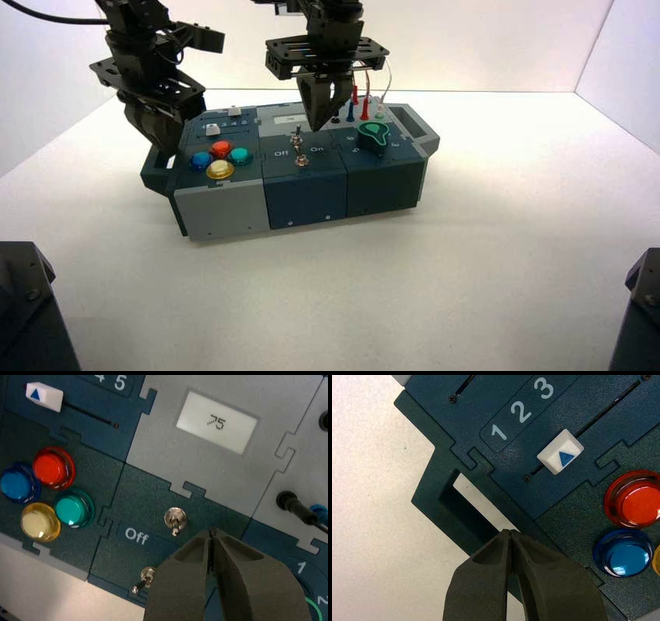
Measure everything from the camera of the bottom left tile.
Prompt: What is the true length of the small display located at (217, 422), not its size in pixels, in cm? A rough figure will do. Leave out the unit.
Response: 5

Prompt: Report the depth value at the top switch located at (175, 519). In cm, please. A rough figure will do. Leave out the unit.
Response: 16

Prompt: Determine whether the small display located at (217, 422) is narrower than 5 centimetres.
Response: Yes

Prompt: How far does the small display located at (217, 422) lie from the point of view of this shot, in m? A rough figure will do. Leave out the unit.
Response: 0.14

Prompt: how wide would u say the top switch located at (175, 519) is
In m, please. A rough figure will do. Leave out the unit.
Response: 0.02

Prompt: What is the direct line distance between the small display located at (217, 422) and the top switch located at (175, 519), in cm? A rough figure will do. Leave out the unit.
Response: 7

